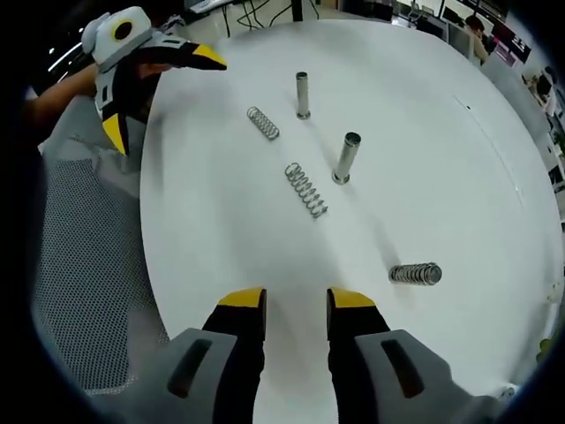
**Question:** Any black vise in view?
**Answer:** No.

**Question:** Can you see a sprung pin?
**Answer:** Yes.

**Question:** please estimate depth for the spot at pixel (448, 241)
**Answer:** 140 mm.

